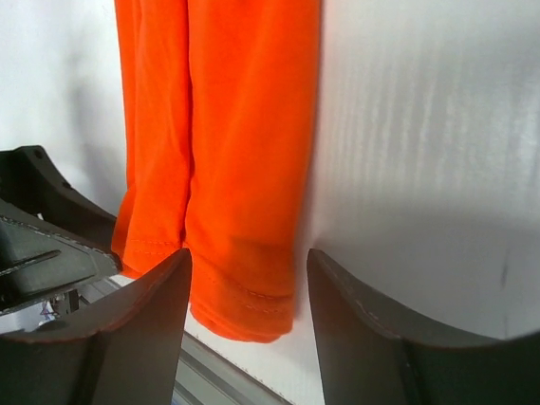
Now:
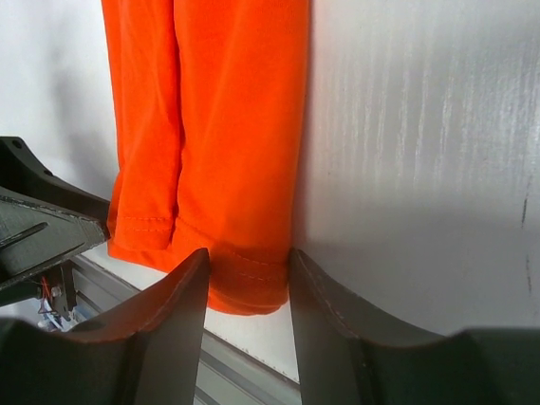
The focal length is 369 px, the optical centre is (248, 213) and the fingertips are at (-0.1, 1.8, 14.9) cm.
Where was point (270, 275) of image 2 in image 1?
[275, 308]
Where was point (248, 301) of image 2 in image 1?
[253, 329]
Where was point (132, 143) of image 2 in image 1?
[143, 171]
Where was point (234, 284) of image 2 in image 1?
[240, 313]
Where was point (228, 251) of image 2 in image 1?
[234, 284]
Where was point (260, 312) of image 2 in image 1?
[264, 340]
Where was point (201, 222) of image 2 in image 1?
[208, 250]
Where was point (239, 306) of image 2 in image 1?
[244, 334]
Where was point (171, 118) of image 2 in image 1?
[182, 149]
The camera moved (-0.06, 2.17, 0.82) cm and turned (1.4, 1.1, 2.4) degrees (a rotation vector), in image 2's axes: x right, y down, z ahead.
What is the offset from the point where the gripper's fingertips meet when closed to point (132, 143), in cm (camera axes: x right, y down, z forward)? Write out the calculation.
In image 1: (143, 171)
Lens distortion: small
Corrected for the turn = (143, 171) rotated by (-1.4, -1.1, -2.4) degrees = (134, 184)
Parallax in y = 184 - 143 = 41 px
Pixels from centre = 184 - 213 = -29 px
Depth = (focal length · move down - pixels from centre · move ahead) / parallax = (369 · 2.17 - (-29) · 0.82) / 41 = (800.73 - (-23.78)) / 41 = 824.51 / 41 = 20.1 cm
Right of the camera = (x - centre x) · depth / focal length = (132 - 248) · 20.1 / 369 = -6.3 cm
Down from the camera = (y - centre y) · depth / focal length = (143 - 213) · 20.1 / 369 = -3.8 cm
Offset = (right, down, depth) - fingertips = (-6.3, -3.8, 20.1) - (-0.1, 1.8, 14.9) = (-6.2, -5.6, 5.2) cm
Would the fingertips close on that exact spot? no
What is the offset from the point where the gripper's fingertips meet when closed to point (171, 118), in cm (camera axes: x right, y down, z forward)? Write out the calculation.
In image 1: (182, 149)
Lens distortion: small
Corrected for the turn = (182, 149) rotated by (-1.4, -1.1, -2.4) degrees = (172, 161)
Parallax in y = 161 - 118 = 43 px
Pixels from centre = 161 - 213 = -52 px
Depth = (focal length · move down - pixels from centre · move ahead) / parallax = (369 · 2.17 - (-52) · 0.82) / 43 = (800.73 - (-42.64)) / 43 = 843.37 / 43 = 19.6 cm
Right of the camera = (x - centre x) · depth / focal length = (171 - 248) · 19.6 / 369 = -4.1 cm
Down from the camera = (y - centre y) · depth / focal length = (118 - 213) · 19.6 / 369 = -5.0 cm
Offset = (right, down, depth) - fingertips = (-4.1, -5.0, 19.6) - (-0.1, 1.8, 14.9) = (-4.0, -6.8, 4.7) cm
Would the fingertips close on that exact spot? no
